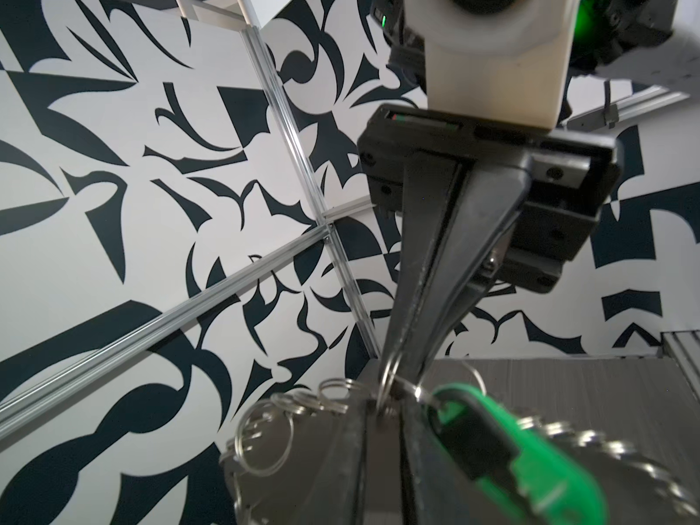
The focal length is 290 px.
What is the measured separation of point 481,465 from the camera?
0.069m

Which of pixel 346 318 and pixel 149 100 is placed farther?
pixel 346 318

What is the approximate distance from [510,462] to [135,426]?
600mm

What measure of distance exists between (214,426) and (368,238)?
1.763 feet

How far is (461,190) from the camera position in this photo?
0.098m

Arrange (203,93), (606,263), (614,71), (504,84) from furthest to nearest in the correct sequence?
(203,93) > (606,263) > (614,71) > (504,84)

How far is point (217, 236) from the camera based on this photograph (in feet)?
2.148

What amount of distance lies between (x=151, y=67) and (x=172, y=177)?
200mm

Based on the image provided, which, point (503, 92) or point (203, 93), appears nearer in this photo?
point (503, 92)

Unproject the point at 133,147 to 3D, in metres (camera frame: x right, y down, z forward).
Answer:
(-0.377, -0.191, 0.556)

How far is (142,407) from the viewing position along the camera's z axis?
1.720 ft

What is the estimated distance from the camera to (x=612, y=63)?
0.176 meters

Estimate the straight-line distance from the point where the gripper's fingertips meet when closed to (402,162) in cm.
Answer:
9.1

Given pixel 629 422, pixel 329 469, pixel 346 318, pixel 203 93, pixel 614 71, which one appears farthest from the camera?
pixel 346 318

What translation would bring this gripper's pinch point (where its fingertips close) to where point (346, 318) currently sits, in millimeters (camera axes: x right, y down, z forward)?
(-14, 117, 847)

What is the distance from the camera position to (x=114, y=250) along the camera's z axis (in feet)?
1.705

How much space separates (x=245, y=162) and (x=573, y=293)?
81.5 cm

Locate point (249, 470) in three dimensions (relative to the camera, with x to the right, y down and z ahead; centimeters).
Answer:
(-2.3, 4.6, 7.4)

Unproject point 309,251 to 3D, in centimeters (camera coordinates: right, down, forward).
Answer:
(-10.9, -3.1, 85.9)

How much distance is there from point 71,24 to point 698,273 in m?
1.165

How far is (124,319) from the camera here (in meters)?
0.519

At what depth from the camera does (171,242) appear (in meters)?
0.586

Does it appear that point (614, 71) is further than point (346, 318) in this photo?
No

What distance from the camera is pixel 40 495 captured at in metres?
0.434

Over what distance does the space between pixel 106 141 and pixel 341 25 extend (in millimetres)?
523

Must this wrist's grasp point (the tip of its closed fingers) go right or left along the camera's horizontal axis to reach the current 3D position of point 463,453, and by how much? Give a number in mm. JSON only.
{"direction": "right", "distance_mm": 23}

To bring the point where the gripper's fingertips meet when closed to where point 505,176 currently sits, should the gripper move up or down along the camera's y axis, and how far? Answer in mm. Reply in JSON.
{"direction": "up", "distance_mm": 75}
